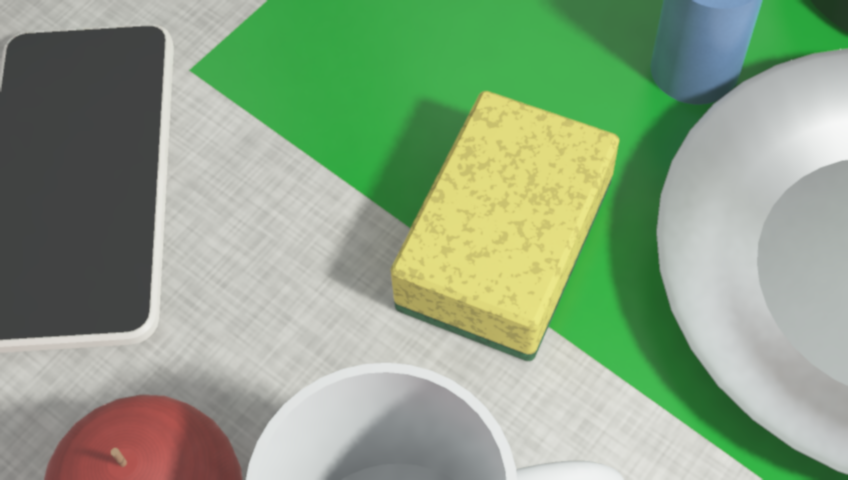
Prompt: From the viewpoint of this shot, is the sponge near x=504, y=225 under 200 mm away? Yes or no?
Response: No

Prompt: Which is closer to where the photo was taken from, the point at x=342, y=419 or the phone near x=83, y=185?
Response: The point at x=342, y=419

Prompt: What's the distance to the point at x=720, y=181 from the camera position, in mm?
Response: Around 496 mm

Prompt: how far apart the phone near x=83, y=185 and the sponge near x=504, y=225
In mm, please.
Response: Around 173 mm

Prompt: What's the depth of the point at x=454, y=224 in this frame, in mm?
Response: Around 469 mm

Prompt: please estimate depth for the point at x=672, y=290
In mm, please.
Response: Around 464 mm

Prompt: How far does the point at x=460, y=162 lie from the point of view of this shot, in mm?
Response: Around 482 mm

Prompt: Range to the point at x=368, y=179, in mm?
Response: Around 519 mm

